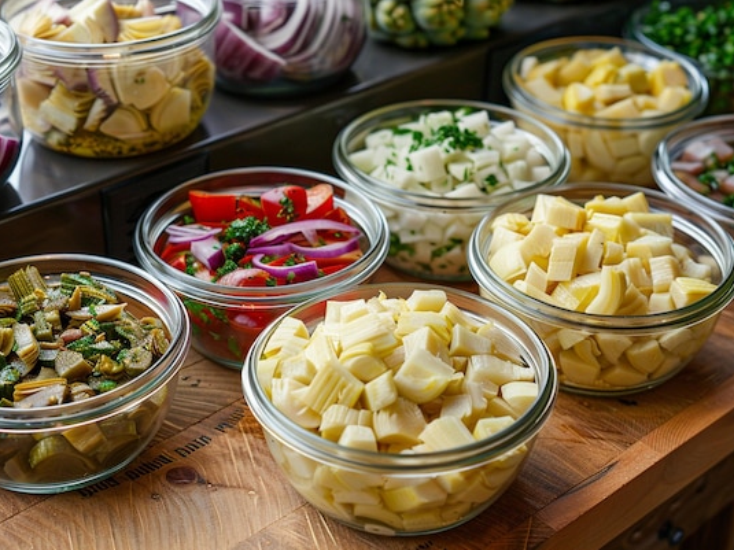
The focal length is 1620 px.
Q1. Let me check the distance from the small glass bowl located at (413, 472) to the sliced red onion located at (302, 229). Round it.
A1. I get 23 centimeters.

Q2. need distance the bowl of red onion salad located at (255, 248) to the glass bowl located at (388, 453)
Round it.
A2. Straight line: 21 centimeters.

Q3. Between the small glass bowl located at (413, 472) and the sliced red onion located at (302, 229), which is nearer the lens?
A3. That would be the small glass bowl.

